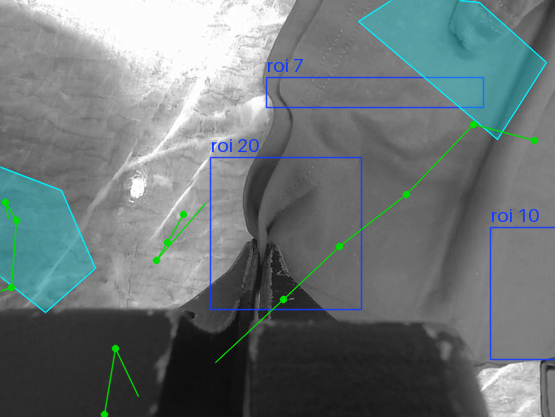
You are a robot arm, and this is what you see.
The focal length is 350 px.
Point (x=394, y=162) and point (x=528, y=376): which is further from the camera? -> Point (x=528, y=376)
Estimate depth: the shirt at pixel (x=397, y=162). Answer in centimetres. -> ~18.3 centimetres
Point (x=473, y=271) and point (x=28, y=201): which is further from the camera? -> Point (x=473, y=271)
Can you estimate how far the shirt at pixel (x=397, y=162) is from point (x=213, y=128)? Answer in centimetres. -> ~9.5 centimetres
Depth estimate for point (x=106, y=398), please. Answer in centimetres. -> ~2.9 centimetres
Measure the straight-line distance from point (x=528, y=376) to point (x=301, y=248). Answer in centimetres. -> ~22.4 centimetres
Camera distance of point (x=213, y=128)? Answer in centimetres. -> ~16.2 centimetres
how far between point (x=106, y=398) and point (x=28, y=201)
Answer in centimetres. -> ~15.9 centimetres
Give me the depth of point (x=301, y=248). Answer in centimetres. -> ~18.3 centimetres
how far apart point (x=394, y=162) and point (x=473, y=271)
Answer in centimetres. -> ~8.2 centimetres
